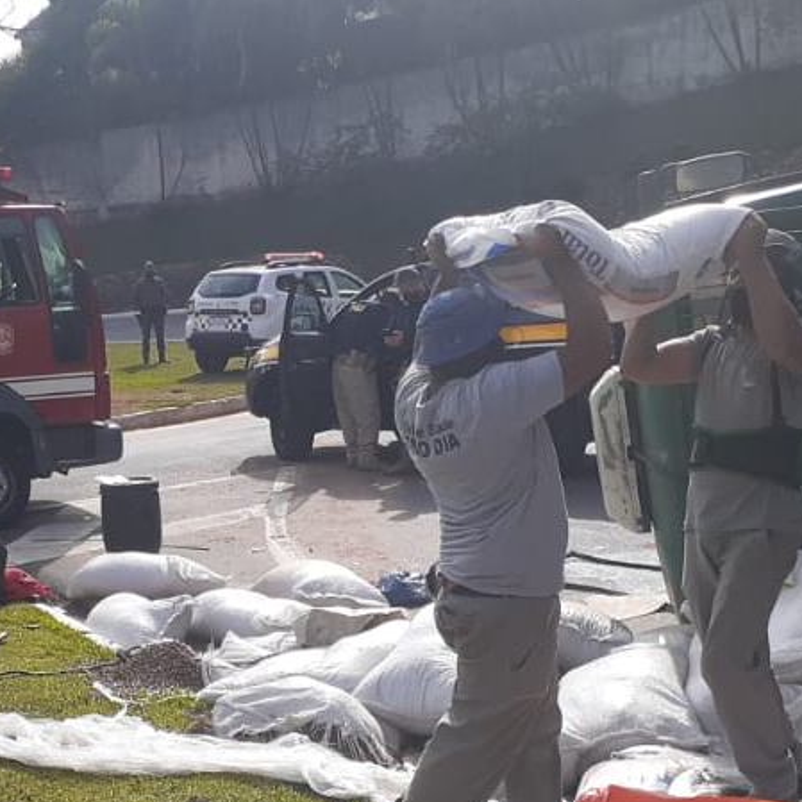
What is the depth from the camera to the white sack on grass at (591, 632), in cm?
776.6
